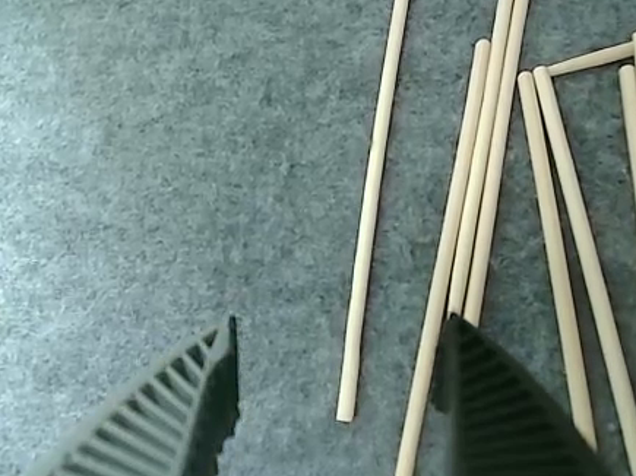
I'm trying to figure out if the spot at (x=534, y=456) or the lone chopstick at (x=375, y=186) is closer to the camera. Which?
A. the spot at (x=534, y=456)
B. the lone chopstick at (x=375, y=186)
A.
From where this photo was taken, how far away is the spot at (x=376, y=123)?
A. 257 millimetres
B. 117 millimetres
A.
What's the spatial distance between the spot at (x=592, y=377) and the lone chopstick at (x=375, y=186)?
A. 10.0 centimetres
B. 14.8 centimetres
A.
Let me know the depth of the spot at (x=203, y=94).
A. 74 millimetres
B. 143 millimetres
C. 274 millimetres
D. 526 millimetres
C.
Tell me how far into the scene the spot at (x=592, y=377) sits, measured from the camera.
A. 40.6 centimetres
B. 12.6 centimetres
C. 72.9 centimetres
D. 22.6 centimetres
D.
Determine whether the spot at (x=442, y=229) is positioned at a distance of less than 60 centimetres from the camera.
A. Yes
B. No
A.
